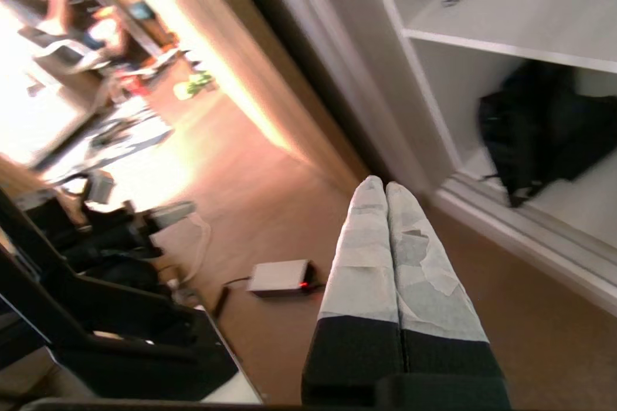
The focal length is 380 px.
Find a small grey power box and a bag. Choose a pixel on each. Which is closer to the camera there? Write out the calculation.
Small grey power box: pixel (282, 279), depth ≈ 117.6 cm
Bag: pixel (551, 129), depth ≈ 87.0 cm
Depths: 87.0 < 117.6
Closer: bag
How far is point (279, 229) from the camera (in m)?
1.395
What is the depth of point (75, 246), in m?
0.509
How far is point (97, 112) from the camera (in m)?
3.033
